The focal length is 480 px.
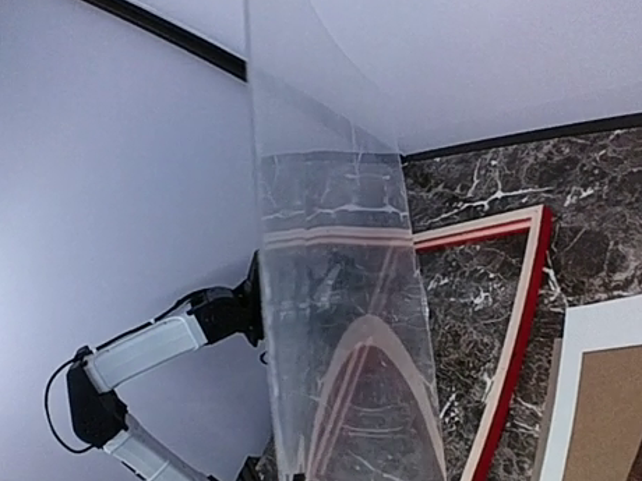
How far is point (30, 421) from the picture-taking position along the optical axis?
0.775m

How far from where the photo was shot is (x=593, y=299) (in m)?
0.440

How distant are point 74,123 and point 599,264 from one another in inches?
34.29

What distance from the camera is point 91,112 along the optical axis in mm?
814

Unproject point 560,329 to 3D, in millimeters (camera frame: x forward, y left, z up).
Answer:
(462, -256, -92)

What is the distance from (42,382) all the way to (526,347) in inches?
32.92

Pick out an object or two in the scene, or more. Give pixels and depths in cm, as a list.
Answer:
- board (592,453): 35.4 cm
- mat (634,321): 38.1 cm

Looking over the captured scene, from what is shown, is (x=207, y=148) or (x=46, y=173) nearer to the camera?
(x=46, y=173)

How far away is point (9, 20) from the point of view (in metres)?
0.736

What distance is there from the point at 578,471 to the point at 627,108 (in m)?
0.414

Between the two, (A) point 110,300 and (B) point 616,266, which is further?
(A) point 110,300

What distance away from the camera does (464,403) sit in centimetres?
53.3

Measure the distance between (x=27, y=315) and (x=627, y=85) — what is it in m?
1.013

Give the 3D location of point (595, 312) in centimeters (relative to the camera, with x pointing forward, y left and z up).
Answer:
(42.7, -27.8, -7.0)

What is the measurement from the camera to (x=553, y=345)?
0.460 metres

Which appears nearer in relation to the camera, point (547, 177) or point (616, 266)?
point (616, 266)

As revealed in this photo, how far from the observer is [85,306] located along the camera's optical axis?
82.0 centimetres

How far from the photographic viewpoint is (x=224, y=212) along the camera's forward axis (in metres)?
0.919
